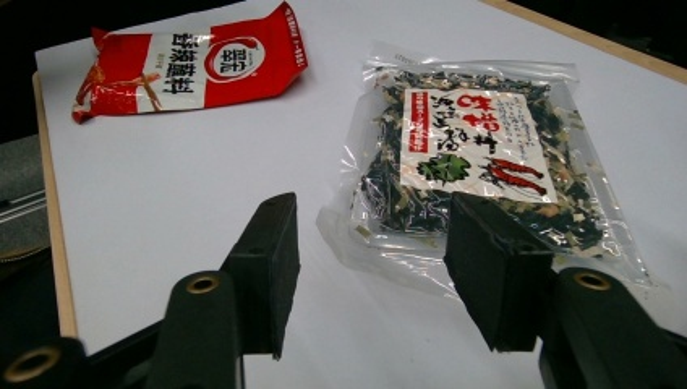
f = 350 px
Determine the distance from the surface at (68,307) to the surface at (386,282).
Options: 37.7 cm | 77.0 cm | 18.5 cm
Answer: 18.5 cm
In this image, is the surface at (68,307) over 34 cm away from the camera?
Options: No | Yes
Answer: No
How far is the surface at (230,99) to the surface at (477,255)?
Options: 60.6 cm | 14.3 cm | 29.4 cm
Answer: 29.4 cm
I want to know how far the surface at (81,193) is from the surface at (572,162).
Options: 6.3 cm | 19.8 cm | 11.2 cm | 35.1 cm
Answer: 35.1 cm
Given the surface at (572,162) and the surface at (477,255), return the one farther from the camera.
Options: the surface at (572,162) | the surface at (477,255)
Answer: the surface at (572,162)
